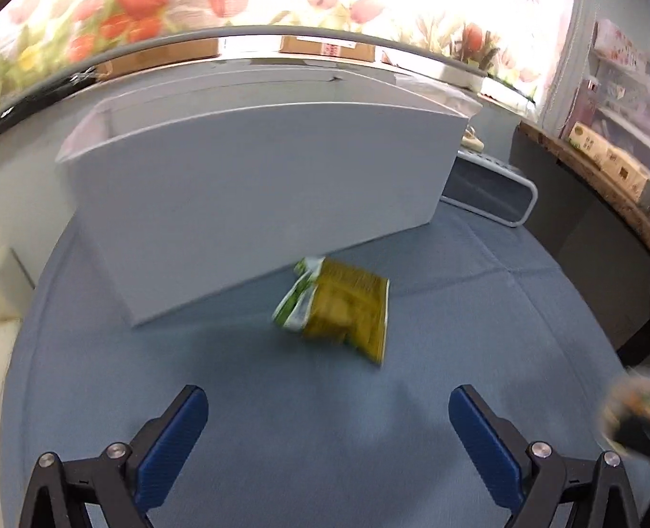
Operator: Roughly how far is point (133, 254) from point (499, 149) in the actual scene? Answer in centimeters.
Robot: 75.1
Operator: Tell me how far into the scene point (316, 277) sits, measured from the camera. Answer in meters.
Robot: 0.177
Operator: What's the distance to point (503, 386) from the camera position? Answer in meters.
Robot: 0.160
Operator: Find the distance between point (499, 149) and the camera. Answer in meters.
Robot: 0.590
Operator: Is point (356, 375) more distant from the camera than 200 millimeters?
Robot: no
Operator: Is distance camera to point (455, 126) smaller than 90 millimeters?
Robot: no
